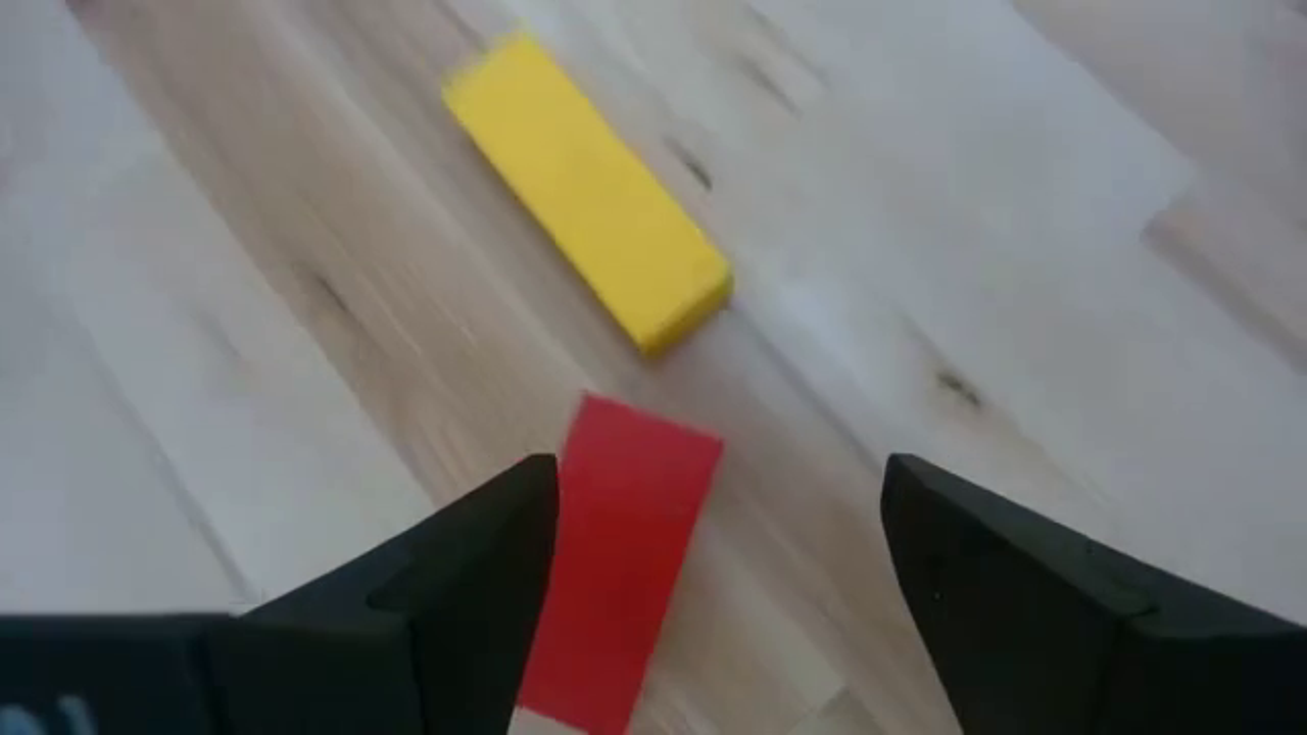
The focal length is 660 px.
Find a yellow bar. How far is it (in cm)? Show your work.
Position in the image: (589, 188)
Edges: (542, 227), (634, 153)
Apparent size = sqrt((634 - 542)**2 + (227 - 153)**2) = 118 px
Actual size ~ 2.5 cm
Distance = focal length * actual size / apparent size = 660 * 2.5 / 118 = 14.0 cm
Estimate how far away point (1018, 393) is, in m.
0.137
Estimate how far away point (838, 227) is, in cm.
14.6
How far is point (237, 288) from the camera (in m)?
0.161
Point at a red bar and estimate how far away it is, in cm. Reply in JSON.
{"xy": [611, 562], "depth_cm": 12.0}
